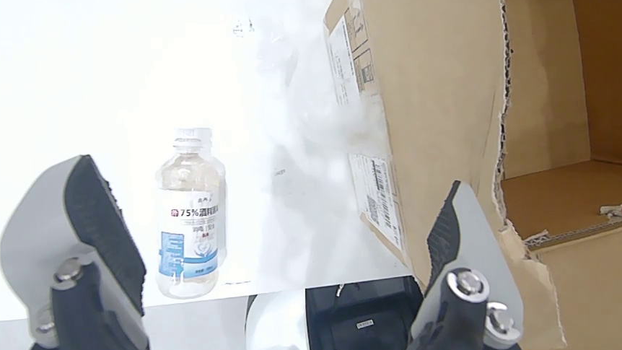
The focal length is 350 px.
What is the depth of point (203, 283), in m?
0.364
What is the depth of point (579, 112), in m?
0.381
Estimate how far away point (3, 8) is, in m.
0.366
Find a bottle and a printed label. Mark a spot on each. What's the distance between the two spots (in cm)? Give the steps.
Bottle: pixel (188, 179), depth ≈ 35.1 cm
Printed label: pixel (188, 219), depth ≈ 34.9 cm
Difference in the image plane ≈ 4.0 cm
Depth difference = 35.1 - 34.9 = 0.2 cm
Total distance = √(difference in the image plane² + depth difference²) = √(4.0² + 0.2²) = 4.0 cm
